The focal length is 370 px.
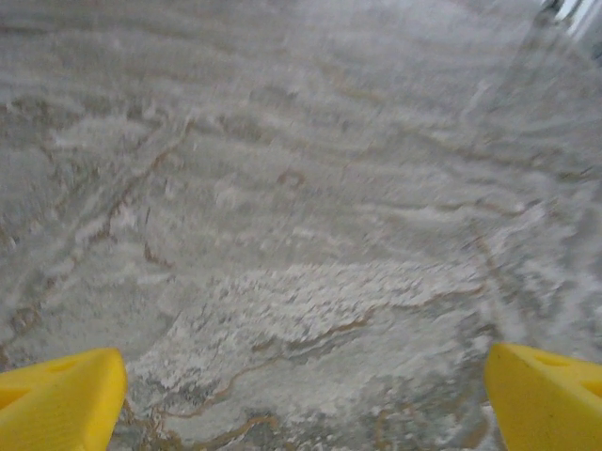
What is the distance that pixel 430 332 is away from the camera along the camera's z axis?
0.154 metres

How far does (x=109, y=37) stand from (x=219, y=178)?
0.179m

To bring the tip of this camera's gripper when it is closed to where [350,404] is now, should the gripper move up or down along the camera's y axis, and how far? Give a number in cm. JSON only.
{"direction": "down", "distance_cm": 3.1}

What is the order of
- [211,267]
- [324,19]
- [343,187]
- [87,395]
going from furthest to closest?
[324,19] → [343,187] → [211,267] → [87,395]

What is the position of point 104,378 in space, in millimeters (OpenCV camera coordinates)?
(-47, 36, 86)

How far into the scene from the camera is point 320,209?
7.51 inches

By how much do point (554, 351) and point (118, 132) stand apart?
0.822 feet

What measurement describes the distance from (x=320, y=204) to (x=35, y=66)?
0.754 feet

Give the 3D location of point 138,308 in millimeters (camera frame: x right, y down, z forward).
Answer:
(-69, 35, 155)

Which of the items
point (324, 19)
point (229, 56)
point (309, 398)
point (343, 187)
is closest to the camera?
point (309, 398)

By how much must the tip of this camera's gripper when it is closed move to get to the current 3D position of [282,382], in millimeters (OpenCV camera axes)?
(-9, 25, 47)

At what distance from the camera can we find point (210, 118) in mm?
229

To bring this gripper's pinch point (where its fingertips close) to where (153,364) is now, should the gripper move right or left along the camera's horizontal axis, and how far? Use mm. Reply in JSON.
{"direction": "left", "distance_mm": 59}

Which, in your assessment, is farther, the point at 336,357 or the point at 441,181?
the point at 441,181

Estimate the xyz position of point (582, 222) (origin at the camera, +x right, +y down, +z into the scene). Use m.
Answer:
(0.149, -0.002, 0.193)

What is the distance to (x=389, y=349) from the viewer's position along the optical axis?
0.490 ft

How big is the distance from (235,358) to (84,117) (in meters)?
0.180

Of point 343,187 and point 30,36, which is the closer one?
point 343,187

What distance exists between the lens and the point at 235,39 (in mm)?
287

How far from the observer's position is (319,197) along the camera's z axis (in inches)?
7.68

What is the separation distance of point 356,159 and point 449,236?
6.8 centimetres

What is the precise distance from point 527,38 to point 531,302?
25.8 cm

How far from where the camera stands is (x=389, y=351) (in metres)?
0.149

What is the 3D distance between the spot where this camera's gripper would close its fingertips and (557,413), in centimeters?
5.3

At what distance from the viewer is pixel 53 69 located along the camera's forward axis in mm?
254

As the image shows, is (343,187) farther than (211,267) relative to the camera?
Yes

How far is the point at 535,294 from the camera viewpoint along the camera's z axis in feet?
0.547
